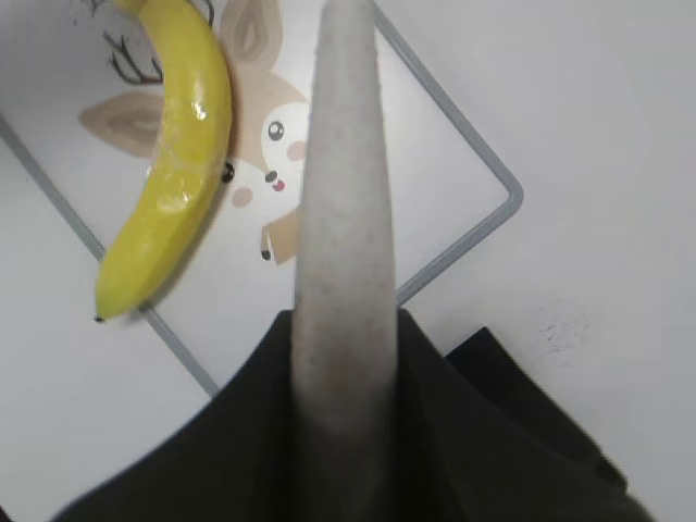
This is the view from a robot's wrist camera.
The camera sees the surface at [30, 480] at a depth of 34.3 centimeters.
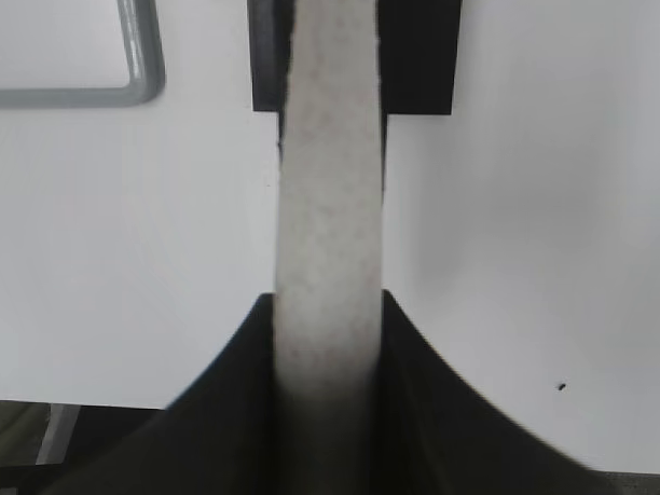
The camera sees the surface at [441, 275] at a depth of 24.3 centimeters.
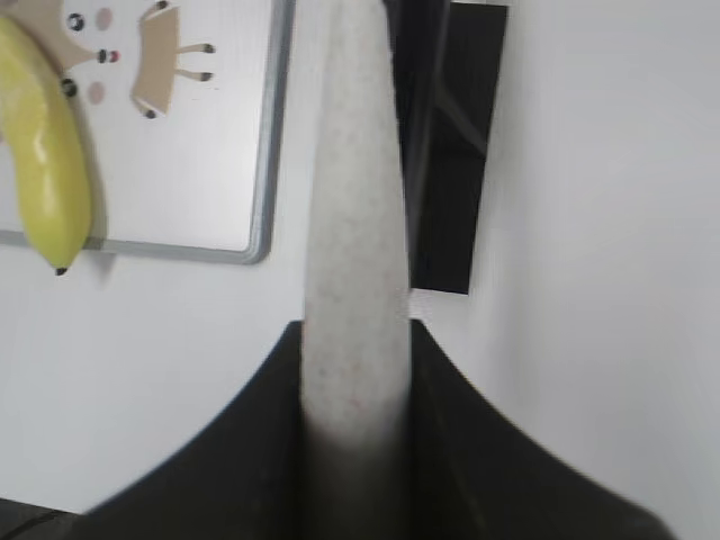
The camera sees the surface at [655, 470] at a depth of 29.4 centimeters.
